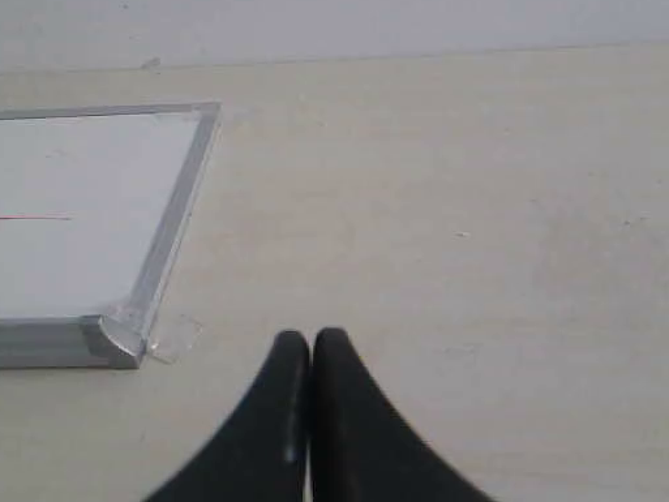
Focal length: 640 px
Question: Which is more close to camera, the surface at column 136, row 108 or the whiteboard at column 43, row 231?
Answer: whiteboard at column 43, row 231

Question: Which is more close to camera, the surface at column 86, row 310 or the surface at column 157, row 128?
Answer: surface at column 86, row 310

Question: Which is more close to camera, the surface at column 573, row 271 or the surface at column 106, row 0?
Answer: surface at column 573, row 271

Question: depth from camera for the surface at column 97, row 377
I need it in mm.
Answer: 349

